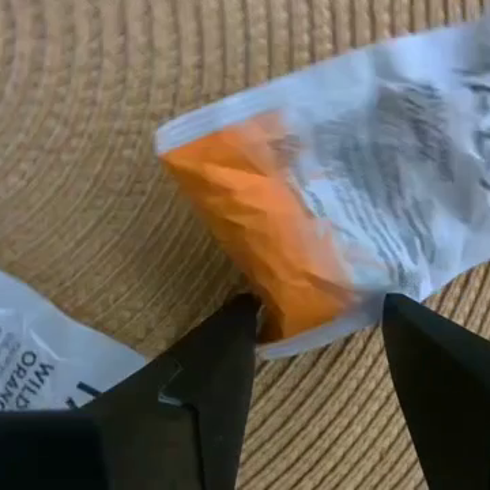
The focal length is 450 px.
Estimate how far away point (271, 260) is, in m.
0.098
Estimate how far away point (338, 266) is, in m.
0.102
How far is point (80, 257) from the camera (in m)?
0.098
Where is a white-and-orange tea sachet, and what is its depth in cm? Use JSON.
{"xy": [350, 177], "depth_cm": 10.4}
